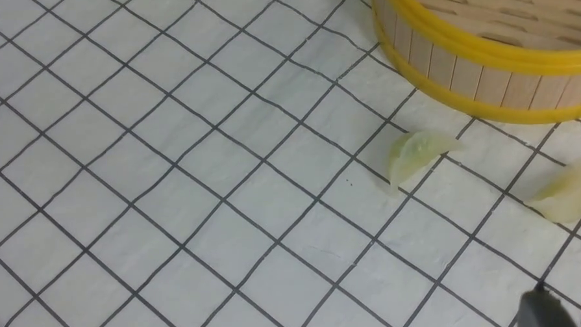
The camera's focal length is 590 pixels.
Does point 488,235 lie beyond 20 cm of the camera? yes
I want to know how far point 27,316 is from point 380,227. 22.1 cm
Tell me the distance between the camera and point 291,117. 42.2 cm
How far does point 118,277 lie from the point of view of this shot? 37.1 cm
How much distance separates the camera from point 27,316? 36.6 cm
From this vantage point, how far off is point 494,82? 37.5 cm
Point 380,227 is how far from the camera? 37.0 cm
